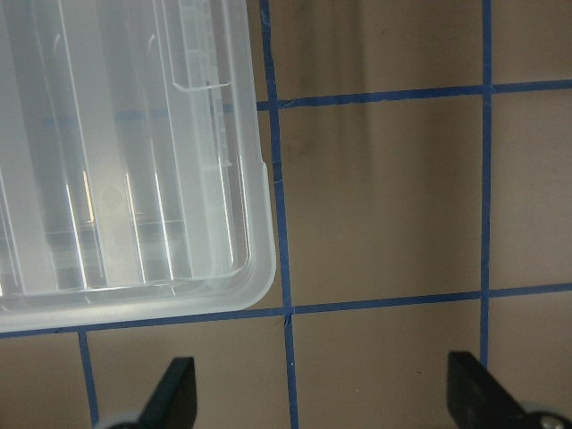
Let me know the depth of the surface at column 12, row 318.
0.299 m

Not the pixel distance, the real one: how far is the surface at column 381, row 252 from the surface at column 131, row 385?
0.342 m

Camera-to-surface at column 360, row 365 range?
0.510 m

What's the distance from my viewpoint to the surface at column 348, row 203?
0.476 m

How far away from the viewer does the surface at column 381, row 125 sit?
0.462 m

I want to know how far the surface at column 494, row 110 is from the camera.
0.462 m

